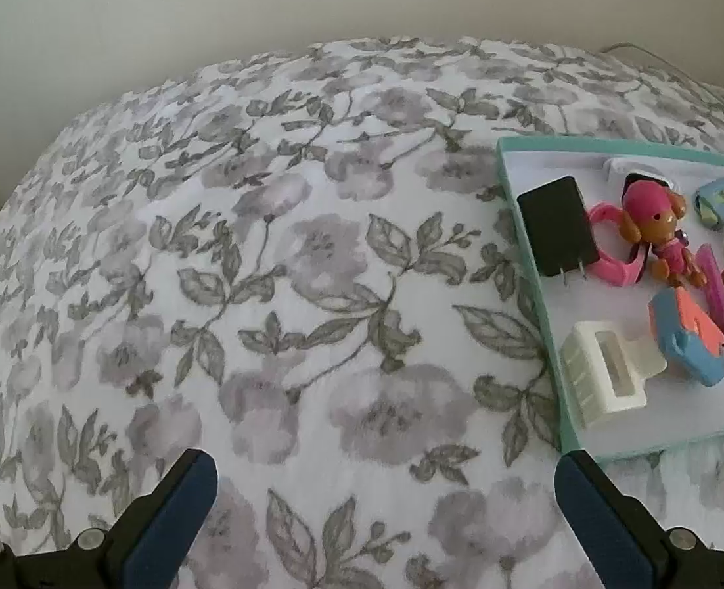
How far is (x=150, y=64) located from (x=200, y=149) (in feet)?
1.231

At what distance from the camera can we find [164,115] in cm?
48.3

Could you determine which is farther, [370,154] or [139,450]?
[370,154]

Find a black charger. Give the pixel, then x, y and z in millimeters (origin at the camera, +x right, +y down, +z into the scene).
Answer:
[556,229], at (114, -41, 218)

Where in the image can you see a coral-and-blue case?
(691, 334)

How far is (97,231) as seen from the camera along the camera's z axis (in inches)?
14.42

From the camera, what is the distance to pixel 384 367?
22.7 cm

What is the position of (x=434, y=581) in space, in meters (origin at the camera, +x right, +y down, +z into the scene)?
(0.034, 0.139, 0.159)

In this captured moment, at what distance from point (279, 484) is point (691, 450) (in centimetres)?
24.0

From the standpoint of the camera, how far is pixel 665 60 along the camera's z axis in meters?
0.388

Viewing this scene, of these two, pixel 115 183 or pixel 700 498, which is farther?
pixel 115 183

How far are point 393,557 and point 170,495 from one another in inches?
5.38

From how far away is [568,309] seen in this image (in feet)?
0.729

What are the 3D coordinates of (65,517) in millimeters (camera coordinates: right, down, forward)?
(-225, 155, 204)

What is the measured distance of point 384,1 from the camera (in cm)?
45.5

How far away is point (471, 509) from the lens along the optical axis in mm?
176

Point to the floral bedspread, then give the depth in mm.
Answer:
(254,294), 273 mm

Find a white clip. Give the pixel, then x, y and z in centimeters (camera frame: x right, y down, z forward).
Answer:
(606, 373), at (11.9, 3.6, 16.8)

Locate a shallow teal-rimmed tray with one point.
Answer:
(542, 293)

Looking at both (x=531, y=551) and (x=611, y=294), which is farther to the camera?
(x=611, y=294)

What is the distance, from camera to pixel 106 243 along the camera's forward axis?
0.348m

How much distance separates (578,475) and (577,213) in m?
0.173
